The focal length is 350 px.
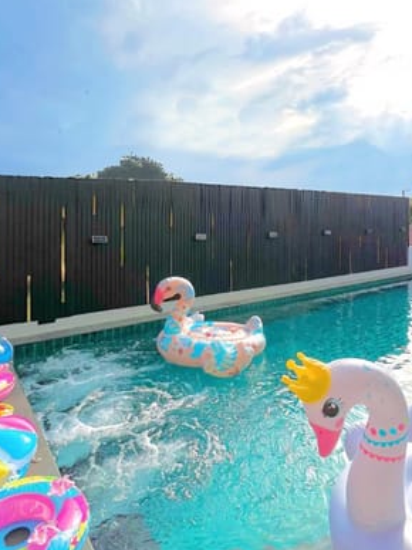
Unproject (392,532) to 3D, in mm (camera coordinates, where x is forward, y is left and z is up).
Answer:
(1494, -708, -940)

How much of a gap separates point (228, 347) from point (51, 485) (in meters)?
2.44

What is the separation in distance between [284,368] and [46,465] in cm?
299

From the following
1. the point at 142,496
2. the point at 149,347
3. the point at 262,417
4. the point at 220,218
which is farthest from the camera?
the point at 220,218

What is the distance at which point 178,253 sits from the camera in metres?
7.83

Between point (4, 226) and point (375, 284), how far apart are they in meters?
9.75

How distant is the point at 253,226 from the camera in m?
8.89

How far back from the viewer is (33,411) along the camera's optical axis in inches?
145

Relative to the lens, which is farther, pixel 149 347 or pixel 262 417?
pixel 149 347

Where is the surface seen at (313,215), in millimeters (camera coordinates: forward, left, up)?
(10102, -3182, 1835)

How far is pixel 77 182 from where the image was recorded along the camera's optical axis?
6.44m

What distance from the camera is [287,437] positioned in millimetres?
3431

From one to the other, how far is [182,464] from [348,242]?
383 inches

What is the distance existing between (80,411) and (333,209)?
30.0 feet

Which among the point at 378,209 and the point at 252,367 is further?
the point at 378,209

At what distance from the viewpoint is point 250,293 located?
8.87m

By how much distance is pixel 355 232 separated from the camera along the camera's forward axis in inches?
445

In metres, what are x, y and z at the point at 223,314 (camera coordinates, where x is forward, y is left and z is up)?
(7.50, -0.38, -0.73)

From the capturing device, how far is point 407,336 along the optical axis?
6.20m

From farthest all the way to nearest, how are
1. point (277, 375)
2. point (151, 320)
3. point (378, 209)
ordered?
point (378, 209)
point (151, 320)
point (277, 375)

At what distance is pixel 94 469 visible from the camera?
10.1 ft

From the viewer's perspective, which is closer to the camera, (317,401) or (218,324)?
(317,401)

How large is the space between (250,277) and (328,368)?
7.56 meters
